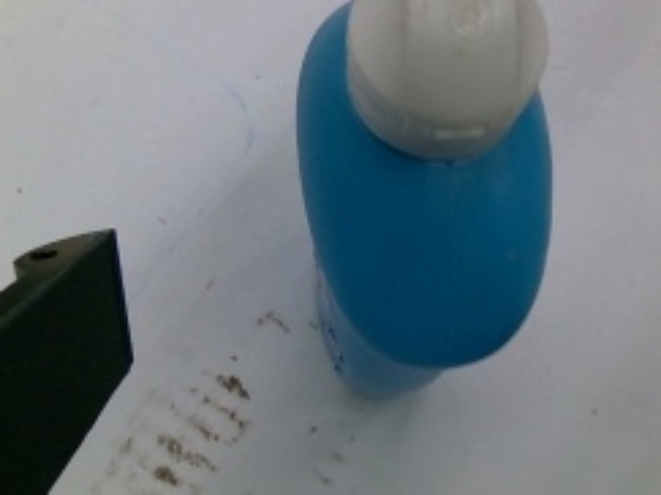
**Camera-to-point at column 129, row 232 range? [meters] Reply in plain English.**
I'd say 0.283 m.

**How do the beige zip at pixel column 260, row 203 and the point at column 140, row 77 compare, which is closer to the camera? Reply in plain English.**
The camera can't see the beige zip from here.

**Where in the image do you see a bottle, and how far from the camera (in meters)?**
column 425, row 227, 0.105 m

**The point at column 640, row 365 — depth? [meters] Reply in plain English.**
The point at column 640, row 365 sits about 0.262 m away.

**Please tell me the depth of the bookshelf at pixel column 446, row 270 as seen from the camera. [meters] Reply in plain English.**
I can't tell, because I don't see any bookshelf.

